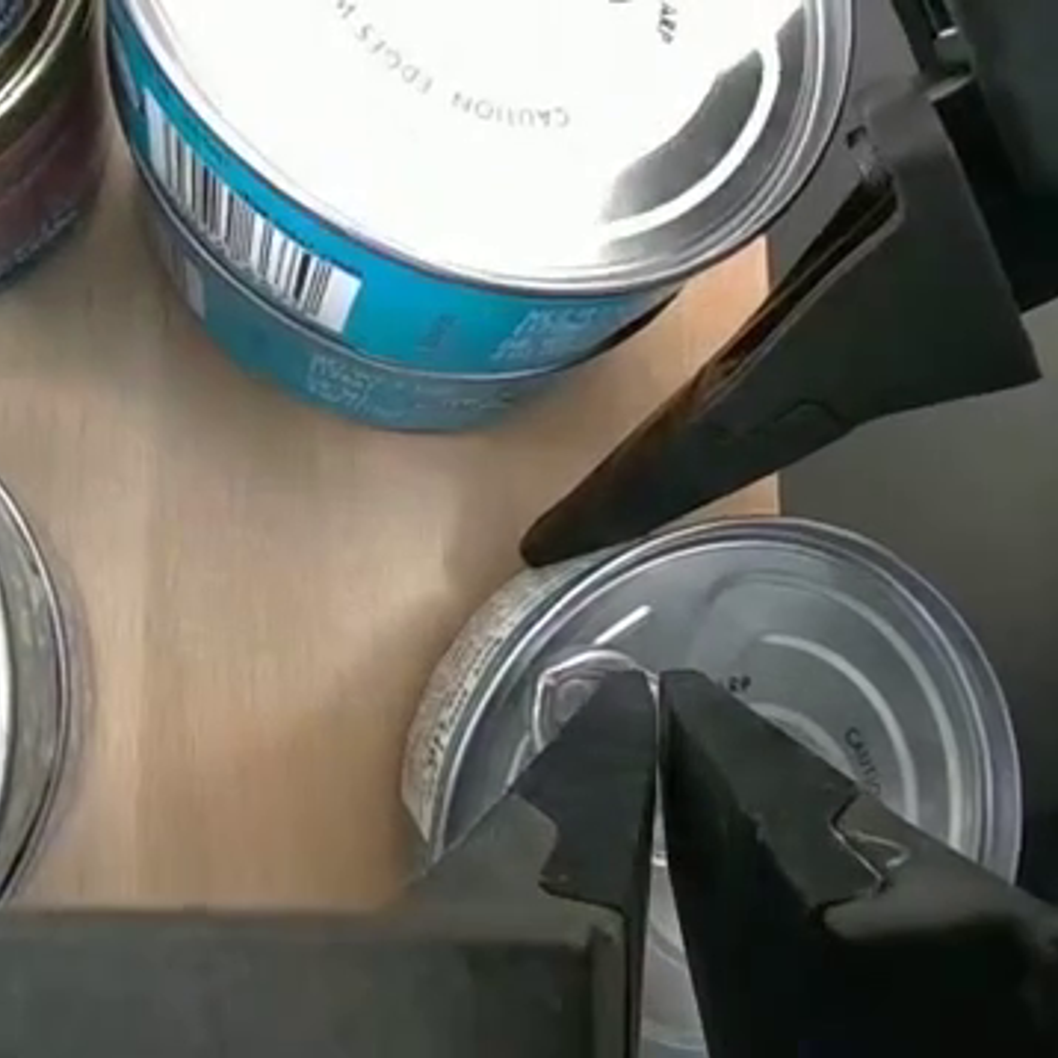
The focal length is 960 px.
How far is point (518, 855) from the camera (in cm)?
6.4
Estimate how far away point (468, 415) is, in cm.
14.6
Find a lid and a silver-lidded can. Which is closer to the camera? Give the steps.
Lid: pixel (592, 137), depth ≈ 9.9 cm
Silver-lidded can: pixel (760, 601), depth ≈ 14.0 cm
Depths: 9.9 < 14.0
Answer: lid
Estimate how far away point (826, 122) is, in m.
0.11
